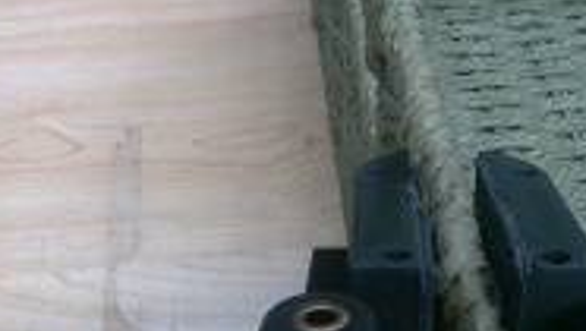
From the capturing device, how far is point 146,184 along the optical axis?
0.236m

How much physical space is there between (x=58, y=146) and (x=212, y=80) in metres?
0.059

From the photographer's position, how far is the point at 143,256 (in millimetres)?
219

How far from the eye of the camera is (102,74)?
27.1 cm

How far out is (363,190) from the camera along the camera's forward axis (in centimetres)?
9.8

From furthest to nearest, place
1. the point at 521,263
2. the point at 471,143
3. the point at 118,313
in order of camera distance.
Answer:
the point at 471,143 > the point at 118,313 > the point at 521,263

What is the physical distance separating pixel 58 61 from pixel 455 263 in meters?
0.224

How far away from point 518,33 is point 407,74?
6.37 inches

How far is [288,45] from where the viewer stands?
0.906 ft

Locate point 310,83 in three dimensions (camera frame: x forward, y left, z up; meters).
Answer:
(0.261, -0.007, 0.031)

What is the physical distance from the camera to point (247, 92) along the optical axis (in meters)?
0.260

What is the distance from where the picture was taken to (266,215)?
0.225m

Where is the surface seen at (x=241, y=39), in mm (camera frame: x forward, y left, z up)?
(280, 20, 50)

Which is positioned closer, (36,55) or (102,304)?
(102,304)

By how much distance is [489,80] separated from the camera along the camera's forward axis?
0.246 metres

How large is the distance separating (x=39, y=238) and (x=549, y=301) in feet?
0.609

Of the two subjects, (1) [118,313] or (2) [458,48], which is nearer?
(1) [118,313]

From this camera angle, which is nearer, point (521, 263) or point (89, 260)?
point (521, 263)

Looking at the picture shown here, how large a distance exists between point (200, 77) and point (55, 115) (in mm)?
53

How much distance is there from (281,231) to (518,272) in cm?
14.7

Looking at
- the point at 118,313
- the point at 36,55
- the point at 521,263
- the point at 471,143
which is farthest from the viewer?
the point at 36,55

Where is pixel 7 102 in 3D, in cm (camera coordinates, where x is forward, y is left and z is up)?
(26.4, 10.2, 2.3)

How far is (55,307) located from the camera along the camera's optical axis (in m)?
0.210
